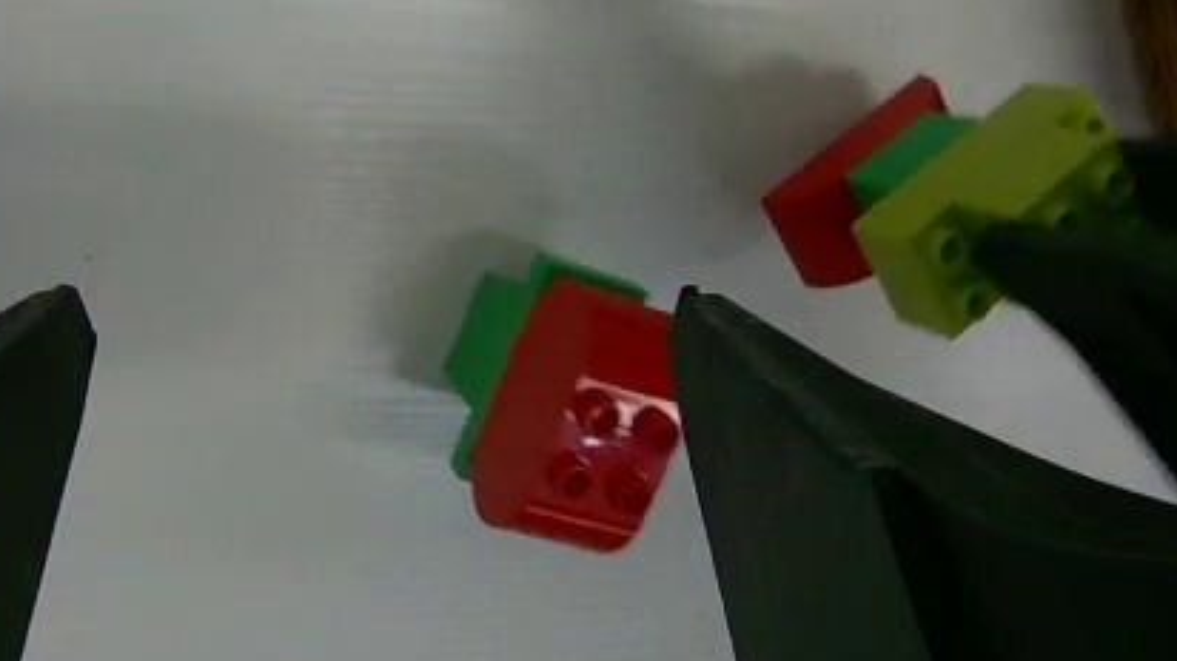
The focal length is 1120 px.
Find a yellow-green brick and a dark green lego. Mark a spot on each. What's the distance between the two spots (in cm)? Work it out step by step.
Yellow-green brick: pixel (1038, 160), depth ≈ 25.5 cm
Dark green lego: pixel (876, 180), depth ≈ 28.4 cm
Offset in the image plane ≈ 2.6 cm
Depth offset = 28.4 - 25.5 = 2.9 cm
Distance = √(offset in the image plane² + depth offset²) = √(2.6² + 2.9²) = 3.9 cm
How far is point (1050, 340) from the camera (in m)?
0.38
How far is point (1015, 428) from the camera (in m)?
0.38
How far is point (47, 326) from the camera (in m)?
0.14
